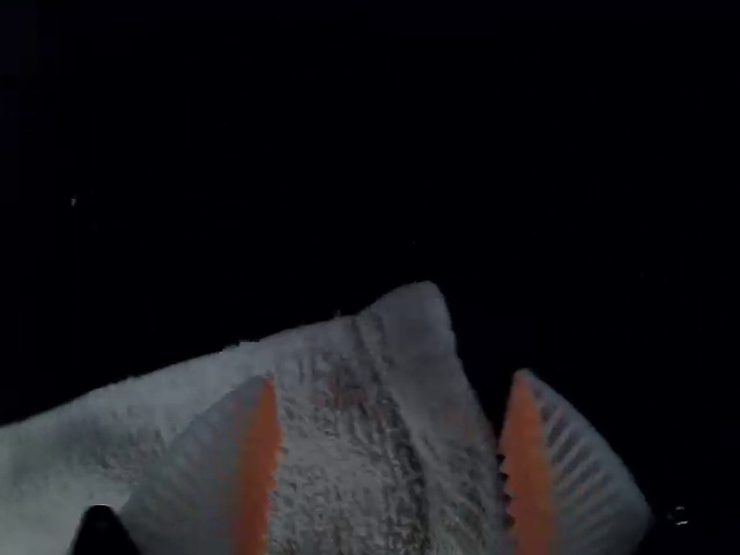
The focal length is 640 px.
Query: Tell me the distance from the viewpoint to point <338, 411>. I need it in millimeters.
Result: 122 millimeters
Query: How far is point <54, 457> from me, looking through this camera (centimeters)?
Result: 18.2 centimeters
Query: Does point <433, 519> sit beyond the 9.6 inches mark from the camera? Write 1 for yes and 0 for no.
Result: 0
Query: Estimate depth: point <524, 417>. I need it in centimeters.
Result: 10.9 centimeters
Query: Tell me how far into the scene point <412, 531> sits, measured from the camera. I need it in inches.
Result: 4.4 inches
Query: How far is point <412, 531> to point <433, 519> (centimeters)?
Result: 0.5 centimeters
